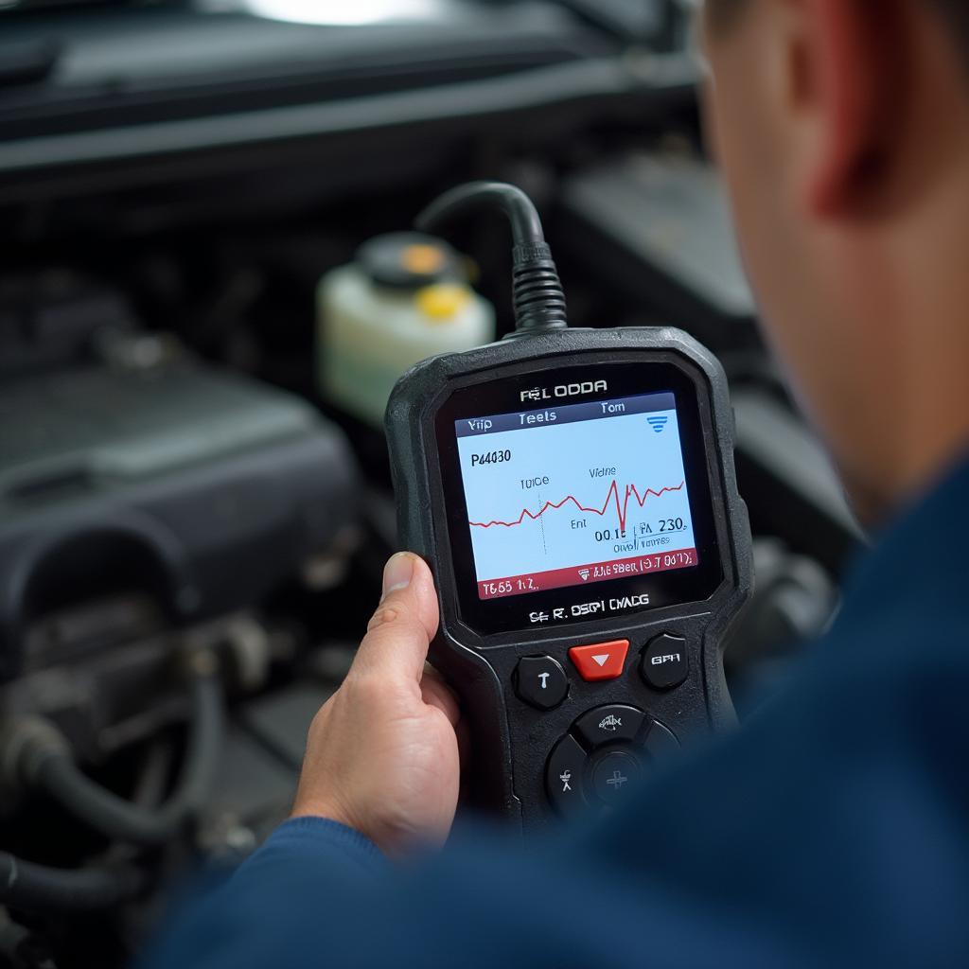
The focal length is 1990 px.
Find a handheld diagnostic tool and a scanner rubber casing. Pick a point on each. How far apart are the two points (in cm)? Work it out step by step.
Handheld diagnostic tool: pixel (571, 537), depth: about 68.5 cm
Scanner rubber casing: pixel (494, 664), depth: about 66.5 cm
Difference in the image plane: about 5.0 cm
Depth difference = 68.5 - 66.5 = 2.0 cm
Straight-line distance = sqrt(difference in the image plane^2 + depth difference^2) = sqrt(5.0^2 + 2.0^2) = 5.4 cm
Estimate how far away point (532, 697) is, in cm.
66.5
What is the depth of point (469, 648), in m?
0.663
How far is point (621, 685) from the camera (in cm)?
67.7
